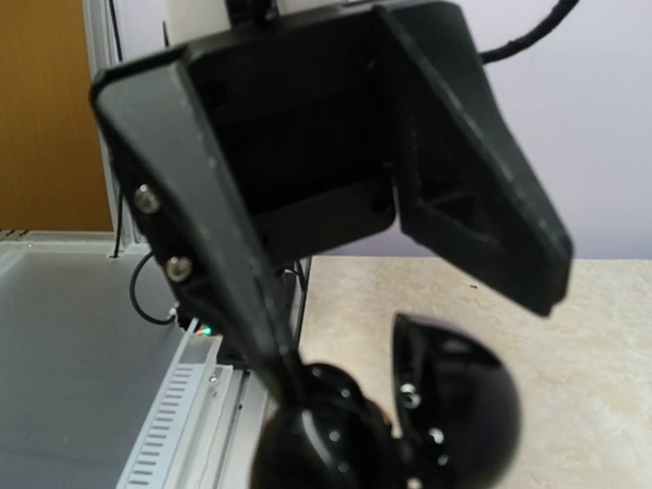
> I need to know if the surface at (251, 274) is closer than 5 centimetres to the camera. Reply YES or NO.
NO.
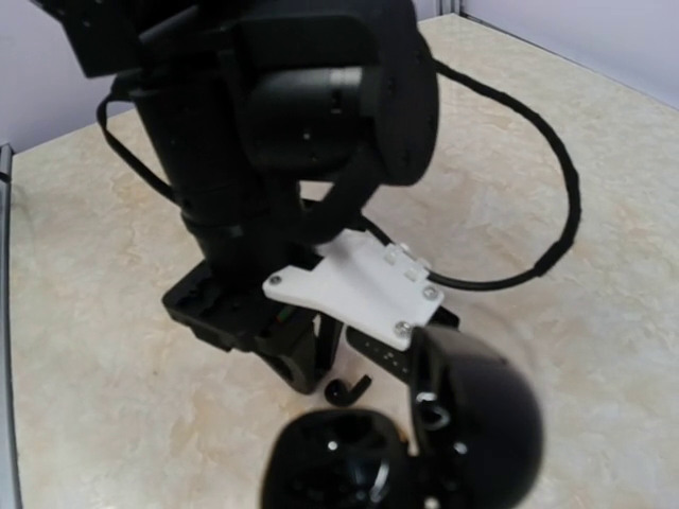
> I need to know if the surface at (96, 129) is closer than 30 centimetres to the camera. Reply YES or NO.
NO.
